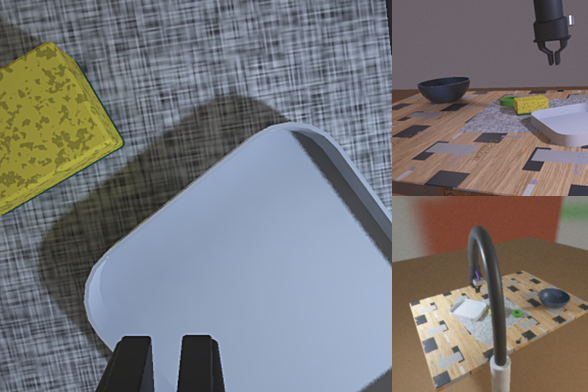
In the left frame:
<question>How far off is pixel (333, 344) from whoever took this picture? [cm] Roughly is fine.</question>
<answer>24</answer>
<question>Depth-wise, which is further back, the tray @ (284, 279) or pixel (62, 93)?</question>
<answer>tray @ (284, 279)</answer>
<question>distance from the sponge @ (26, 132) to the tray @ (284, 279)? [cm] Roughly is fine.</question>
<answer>17</answer>
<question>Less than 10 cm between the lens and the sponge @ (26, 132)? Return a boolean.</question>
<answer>False</answer>
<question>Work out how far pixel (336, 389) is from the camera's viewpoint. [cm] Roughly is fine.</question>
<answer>24</answer>
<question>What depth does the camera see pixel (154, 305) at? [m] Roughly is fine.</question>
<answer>0.24</answer>
